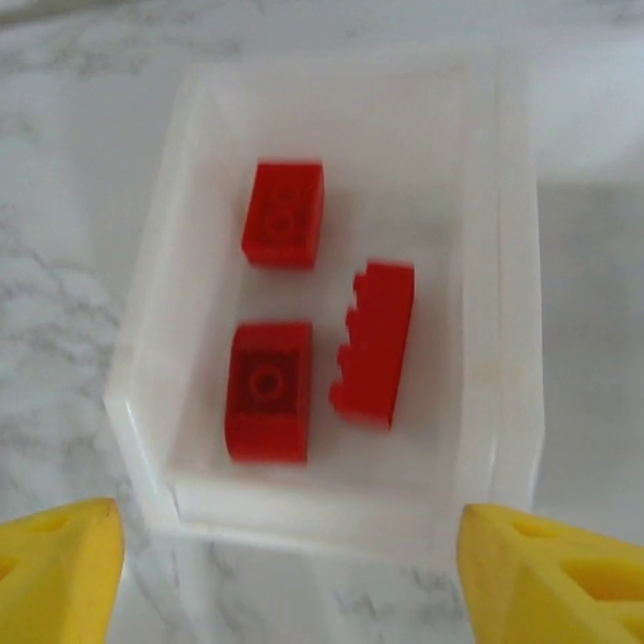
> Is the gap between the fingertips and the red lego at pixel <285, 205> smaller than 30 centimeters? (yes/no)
yes
